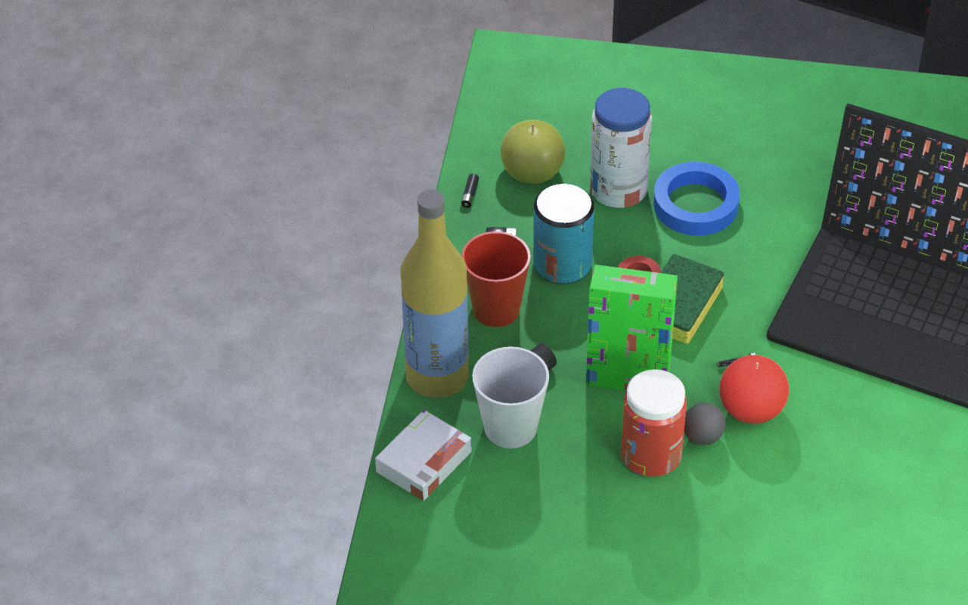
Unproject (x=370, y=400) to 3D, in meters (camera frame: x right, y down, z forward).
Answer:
(-0.184, 0.159, 3.688)

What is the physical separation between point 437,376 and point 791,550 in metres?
0.464

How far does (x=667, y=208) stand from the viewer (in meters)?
2.899

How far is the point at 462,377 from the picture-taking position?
8.925ft

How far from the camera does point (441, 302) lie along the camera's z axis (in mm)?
2598

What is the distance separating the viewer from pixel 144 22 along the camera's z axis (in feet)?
14.157

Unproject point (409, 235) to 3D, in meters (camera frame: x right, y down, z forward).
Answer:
(-0.129, -0.116, 3.935)

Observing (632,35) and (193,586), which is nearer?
(193,586)

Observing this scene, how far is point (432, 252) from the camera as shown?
2.564 meters

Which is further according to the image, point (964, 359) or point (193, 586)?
point (193, 586)

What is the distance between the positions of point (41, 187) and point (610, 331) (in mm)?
1671

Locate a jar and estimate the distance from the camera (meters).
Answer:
[653,423], 2.564 meters

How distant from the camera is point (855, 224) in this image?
2.867m

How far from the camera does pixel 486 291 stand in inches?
107.81

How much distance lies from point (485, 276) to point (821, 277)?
1.378 feet

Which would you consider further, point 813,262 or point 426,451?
point 813,262

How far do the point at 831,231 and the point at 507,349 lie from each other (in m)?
0.499

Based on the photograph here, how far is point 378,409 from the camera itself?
3.675m
